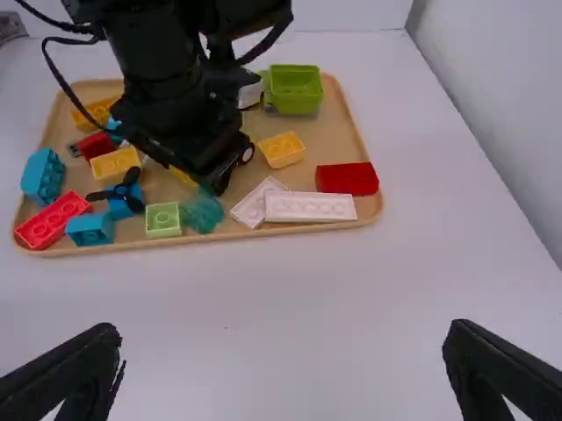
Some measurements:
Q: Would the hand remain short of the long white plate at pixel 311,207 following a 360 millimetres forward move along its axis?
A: Nope
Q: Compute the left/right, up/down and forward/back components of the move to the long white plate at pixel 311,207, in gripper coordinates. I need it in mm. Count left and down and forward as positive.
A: -28, 78, 257
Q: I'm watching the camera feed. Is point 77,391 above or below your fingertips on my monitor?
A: Below
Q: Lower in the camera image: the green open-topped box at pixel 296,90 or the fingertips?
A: The fingertips
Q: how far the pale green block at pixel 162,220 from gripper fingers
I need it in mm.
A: 272
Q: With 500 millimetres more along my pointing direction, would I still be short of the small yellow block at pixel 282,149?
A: Nope
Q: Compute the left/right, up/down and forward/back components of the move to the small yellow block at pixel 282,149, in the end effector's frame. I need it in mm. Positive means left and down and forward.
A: 2, 34, 321
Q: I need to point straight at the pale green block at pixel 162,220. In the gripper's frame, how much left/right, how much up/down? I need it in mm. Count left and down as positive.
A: 119, 80
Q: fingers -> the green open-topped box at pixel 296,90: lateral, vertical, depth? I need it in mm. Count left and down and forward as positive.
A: -16, -21, 419
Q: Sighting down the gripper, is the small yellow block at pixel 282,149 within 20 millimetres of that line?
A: Nope
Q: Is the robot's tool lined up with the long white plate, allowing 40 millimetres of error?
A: Nope
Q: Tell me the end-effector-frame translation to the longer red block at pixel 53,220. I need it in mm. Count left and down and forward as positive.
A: 229, 81, 231
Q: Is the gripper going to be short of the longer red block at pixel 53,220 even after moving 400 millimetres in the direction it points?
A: Nope
